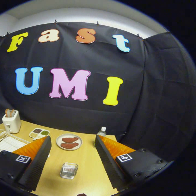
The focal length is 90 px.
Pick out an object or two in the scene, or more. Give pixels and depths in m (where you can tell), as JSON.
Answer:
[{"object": "divided tray", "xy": [39, 133], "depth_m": 0.557}, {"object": "wire dish rack", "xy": [2, 141]}, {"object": "small glass dish", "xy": [69, 170]}, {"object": "toaster", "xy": [11, 122], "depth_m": 0.410}, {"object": "bottle", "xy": [101, 132], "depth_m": 0.553}]

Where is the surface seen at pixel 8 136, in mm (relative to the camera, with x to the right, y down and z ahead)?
(-662, 350, 361)

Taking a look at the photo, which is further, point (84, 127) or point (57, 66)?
point (84, 127)

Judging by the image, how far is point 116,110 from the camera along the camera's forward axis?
0.891 m

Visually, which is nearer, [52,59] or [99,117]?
[52,59]

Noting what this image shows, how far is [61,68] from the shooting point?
70.4 cm

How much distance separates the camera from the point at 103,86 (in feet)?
2.686

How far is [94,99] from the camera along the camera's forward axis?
0.818 metres

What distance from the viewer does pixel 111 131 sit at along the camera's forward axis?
3.054 ft

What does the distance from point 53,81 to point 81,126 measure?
56.5 cm

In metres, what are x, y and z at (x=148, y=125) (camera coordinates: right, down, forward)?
(0.542, 0.301, 0.766)

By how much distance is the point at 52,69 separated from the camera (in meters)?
0.685

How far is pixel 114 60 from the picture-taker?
0.800 metres

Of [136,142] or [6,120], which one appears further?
[136,142]

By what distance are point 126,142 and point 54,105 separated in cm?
96.6

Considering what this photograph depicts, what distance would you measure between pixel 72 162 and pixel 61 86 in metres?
0.687

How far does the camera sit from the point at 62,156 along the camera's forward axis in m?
0.406

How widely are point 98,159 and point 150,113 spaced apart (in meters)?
0.682
